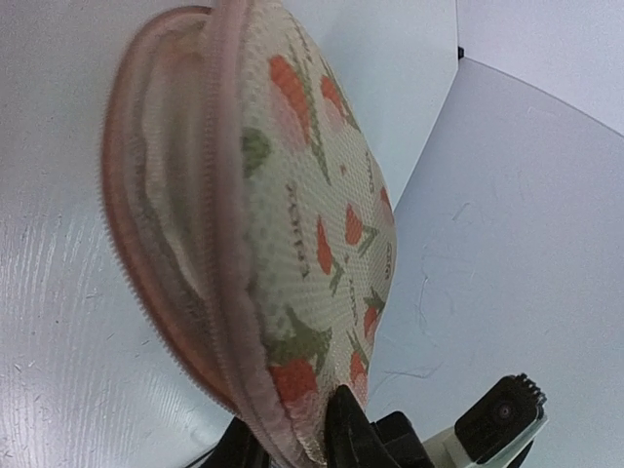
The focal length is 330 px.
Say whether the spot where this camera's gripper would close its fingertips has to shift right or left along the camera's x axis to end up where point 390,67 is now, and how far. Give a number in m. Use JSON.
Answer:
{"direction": "right", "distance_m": 0.080}

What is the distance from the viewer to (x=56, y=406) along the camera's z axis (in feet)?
0.401

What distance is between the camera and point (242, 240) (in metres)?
0.068

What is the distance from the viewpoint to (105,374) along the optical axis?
149mm

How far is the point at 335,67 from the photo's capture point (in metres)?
0.201

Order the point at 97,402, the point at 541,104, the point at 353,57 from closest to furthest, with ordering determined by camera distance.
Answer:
the point at 97,402 < the point at 353,57 < the point at 541,104

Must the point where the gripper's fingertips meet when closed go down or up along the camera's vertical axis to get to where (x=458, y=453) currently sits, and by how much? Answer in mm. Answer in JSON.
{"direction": "down", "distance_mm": 81}

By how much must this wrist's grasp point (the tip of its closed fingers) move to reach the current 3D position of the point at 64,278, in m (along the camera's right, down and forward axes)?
(-0.093, -0.033, 0.014)

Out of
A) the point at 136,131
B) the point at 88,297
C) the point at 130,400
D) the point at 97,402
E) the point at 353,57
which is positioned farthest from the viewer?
the point at 353,57

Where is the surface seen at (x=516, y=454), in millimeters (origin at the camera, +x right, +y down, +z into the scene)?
(129, 137, 141)

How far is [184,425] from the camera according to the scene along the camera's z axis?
0.268 meters

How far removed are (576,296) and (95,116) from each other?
71.3 centimetres

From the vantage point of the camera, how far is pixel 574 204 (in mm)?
481

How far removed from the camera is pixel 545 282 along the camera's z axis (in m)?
0.501

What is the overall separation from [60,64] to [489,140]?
2.137 feet

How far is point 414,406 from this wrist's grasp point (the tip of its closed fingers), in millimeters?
621

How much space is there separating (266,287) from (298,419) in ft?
0.104

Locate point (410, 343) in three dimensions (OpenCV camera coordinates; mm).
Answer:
(206, 221, 596)

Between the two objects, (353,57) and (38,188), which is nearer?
(38,188)

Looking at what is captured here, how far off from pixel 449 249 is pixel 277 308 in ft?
1.897

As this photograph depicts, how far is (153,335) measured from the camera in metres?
0.174

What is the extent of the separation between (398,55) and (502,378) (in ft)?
0.913

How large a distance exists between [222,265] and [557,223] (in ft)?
2.127

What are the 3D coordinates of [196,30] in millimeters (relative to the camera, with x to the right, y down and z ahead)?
(-38, -70, 100)

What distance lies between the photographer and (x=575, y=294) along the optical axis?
0.473 metres

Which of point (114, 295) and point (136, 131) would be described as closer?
point (136, 131)
